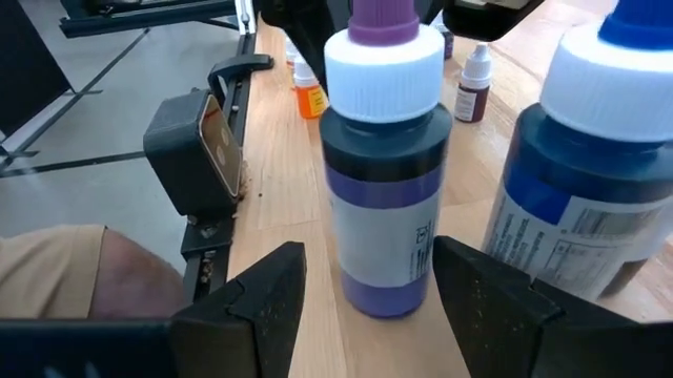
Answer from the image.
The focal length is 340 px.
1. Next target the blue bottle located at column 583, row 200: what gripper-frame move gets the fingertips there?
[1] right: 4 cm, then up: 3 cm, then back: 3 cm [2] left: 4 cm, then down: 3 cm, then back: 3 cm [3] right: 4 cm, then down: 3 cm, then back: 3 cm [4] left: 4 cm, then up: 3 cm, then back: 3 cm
1
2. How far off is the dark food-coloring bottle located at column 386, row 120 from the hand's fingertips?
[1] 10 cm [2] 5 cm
2
